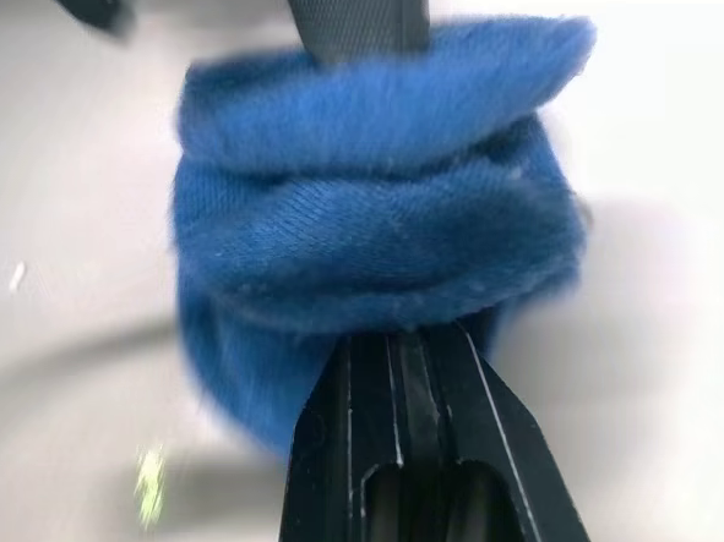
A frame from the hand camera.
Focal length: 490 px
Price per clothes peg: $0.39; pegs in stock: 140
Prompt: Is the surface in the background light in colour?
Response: Yes, the background surface is whitish.

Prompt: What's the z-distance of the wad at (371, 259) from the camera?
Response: The camera is 2.8 in from the wad at (371, 259).

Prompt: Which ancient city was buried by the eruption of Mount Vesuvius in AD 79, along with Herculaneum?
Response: Pompeii

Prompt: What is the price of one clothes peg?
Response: $0.39

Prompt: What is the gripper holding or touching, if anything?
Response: It is touching a folded piece of blue knit fabric.

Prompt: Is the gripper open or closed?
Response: Closed or nearly closed

